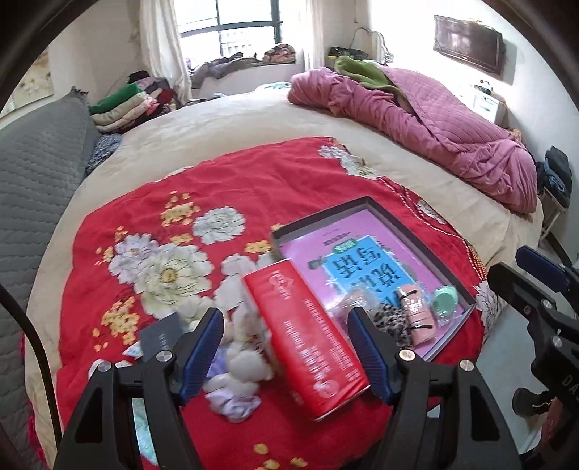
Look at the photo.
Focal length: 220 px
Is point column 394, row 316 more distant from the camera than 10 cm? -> yes
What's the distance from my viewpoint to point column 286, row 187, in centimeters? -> 51.1 cm
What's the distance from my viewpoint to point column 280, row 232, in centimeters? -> 38.3 cm
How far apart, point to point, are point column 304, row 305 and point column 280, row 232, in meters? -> 0.177 m
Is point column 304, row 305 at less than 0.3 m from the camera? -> yes
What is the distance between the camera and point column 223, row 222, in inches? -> 17.6 in
